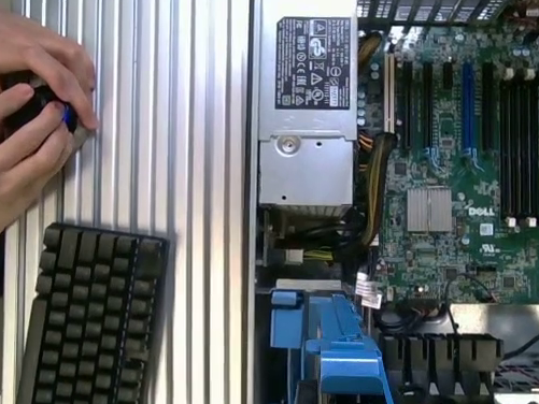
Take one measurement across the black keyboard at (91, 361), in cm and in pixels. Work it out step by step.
Physical size ≈ 11.8 cm
Edges: (25, 350), (144, 371)
Size in pixels = √((144 − 25)² + (371 − 350)²) = 121 px
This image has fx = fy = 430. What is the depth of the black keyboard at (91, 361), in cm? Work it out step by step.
Distance from the camera = focal length × physical size ÷ size in pixels = 430 × 11.8 ÷ 121 = 41.9 cm
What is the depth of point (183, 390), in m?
0.440
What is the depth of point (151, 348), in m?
0.427
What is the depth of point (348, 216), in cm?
39.8
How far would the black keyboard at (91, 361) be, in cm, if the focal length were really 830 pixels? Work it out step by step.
Distance from the camera = focal length × physical size ÷ size in pixels = 830 × 11.8 ÷ 121 = 80.9 cm
